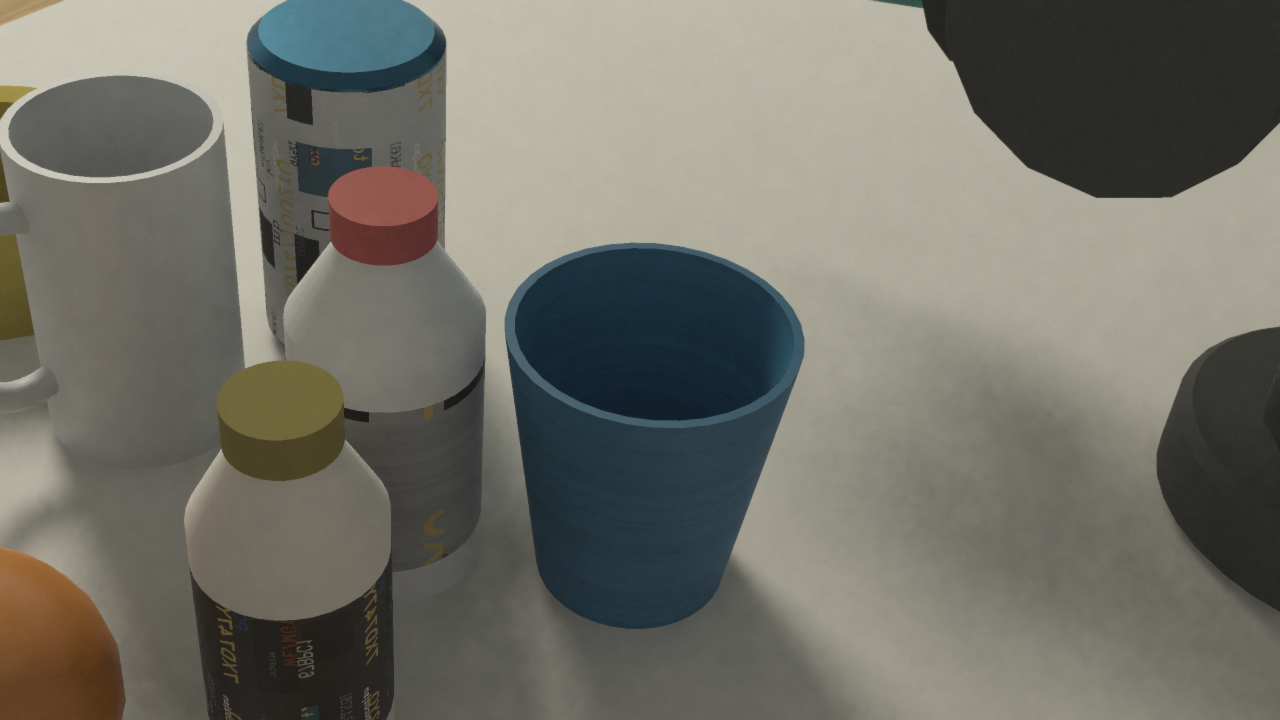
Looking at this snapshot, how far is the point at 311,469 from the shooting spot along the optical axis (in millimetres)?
396

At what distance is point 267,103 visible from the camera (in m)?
0.540

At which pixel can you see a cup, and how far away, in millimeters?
[635,481], 462 millimeters

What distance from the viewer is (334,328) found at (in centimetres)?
45.6

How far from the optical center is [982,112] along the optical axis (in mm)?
499

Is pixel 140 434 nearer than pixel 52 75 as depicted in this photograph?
Yes

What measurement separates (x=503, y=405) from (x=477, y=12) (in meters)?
0.305

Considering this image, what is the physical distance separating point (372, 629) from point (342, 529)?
3.8 centimetres

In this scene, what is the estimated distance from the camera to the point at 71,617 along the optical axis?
41.6cm

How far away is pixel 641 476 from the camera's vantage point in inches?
18.13

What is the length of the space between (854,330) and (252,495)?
0.308 meters

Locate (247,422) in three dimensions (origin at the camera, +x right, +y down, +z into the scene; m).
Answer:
(-0.093, 0.015, 0.390)

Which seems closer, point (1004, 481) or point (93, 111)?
point (93, 111)

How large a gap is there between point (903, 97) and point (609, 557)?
0.383 metres

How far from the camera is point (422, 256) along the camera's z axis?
45.5cm

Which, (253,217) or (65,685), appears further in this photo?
(253,217)

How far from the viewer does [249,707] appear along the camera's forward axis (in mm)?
432

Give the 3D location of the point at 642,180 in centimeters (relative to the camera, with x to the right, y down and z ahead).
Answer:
(0.1, -7.8, 71.8)
